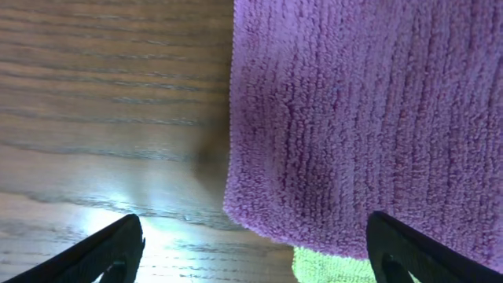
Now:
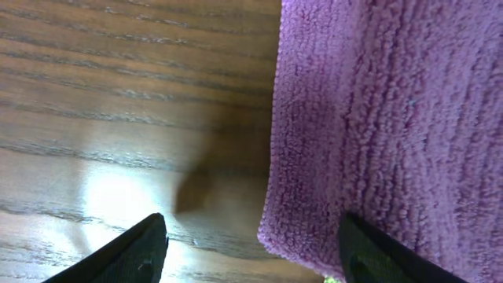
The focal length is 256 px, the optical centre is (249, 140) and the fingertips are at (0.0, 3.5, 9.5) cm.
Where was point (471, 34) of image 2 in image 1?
[383, 32]
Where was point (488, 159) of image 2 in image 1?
[416, 131]
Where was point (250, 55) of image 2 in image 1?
[218, 62]
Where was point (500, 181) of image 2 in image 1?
[427, 147]
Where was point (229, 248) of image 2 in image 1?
[215, 222]
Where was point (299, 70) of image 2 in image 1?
[244, 70]
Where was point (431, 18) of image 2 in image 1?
[342, 24]
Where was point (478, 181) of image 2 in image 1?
[410, 148]
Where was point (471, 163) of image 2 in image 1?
[402, 134]
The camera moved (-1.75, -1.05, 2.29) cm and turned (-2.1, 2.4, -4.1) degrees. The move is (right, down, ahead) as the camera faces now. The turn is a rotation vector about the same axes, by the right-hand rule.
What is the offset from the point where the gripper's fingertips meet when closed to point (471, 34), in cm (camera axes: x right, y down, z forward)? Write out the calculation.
Match in image 1: (383, 32)
Lens distortion: small
Corrected for the turn = (383, 32) rotated by (2.1, -2.4, 4.1) degrees = (379, 33)
Shift in x = 379 - 471 = -92 px
Pixels from centre = 379 - 249 = 130 px
Depth = (focal length * move right - pixels from centre * move ahead) / shift = (256 * (-1.75) - 130 * 2.29) / (-92) = (-448 - 297.7) / (-92) = -745.7 / (-92) = 8.1 cm
Right of the camera = (x - centre x) * depth / focal length = (471 - 249) * 8.1 / 256 = 7.0 cm
Down from the camera = (y - centre y) * depth / focal length = (34 - 140) * 8.1 / 256 = -3.4 cm
Offset = (right, down, depth) - fingertips = (7.0, -3.4, 8.1) - (0.0, 3.5, 9.5) = (7.0, -6.9, -1.4) cm
Would the fingertips close on that exact spot? no
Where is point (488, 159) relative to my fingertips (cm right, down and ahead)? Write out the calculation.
Match in image 1: (416, 131)
Lens distortion: small
Corrected for the turn = (416, 131) rotated by (2.1, -2.4, 4.1) degrees = (402, 133)
Shift in x = 402 - 488 = -86 px
Pixels from centre = 402 - 249 = 153 px
Depth = (focal length * move right - pixels from centre * move ahead) / shift = (256 * (-1.75) - 153 * 2.29) / (-86) = (-448 - 350.37) / (-86) = -798.37 / (-86) = 9.3 cm
Right of the camera = (x - centre x) * depth / focal length = (488 - 249) * 9.3 / 256 = 8.7 cm
Down from the camera = (y - centre y) * depth / focal length = (159 - 140) * 9.3 / 256 = 0.7 cm
Offset = (right, down, depth) - fingertips = (8.7, 0.7, 9.3) - (0.0, 3.5, 9.5) = (8.7, -2.8, -0.2) cm
Would the fingertips close on that exact spot? no
